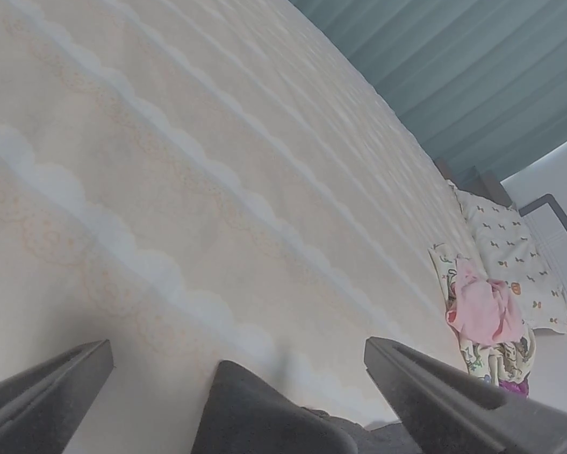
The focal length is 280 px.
Prompt: Distance of point (427, 265) relative to point (429, 340)?
(A) 6.8 centimeters
(B) 13.7 centimeters
(C) 1.7 centimeters
(D) 3.4 centimeters
Response: (B)

Prompt: How far is point (427, 265) from where the picture was taken?
(A) 19.3 centimeters
(B) 40.0 centimeters
Response: (B)

Prompt: Work out how far point (32, 236) is from the camera's viewpoint.
(A) 7.6 centimeters
(B) 11.9 centimeters
Response: (A)

Prompt: Which is further into the scene, point (231, 228) or point (196, 450)?
(A) point (196, 450)
(B) point (231, 228)
Response: (B)

Prompt: Report the depth value at point (311, 134).
(A) 49.6 centimeters
(B) 83.3 centimeters
(C) 29.5 centimeters
(D) 17.5 centimeters
Response: (C)

Prompt: How far is point (429, 340) from where the picture was taken?
(A) 20.4 centimeters
(B) 29.2 centimeters
Response: (B)

Prompt: Please tell me the depth of point (287, 291) as seen from the camera.
(A) 3.7 centimeters
(B) 16.3 centimeters
(C) 1.8 centimeters
(D) 7.8 centimeters
Response: (B)

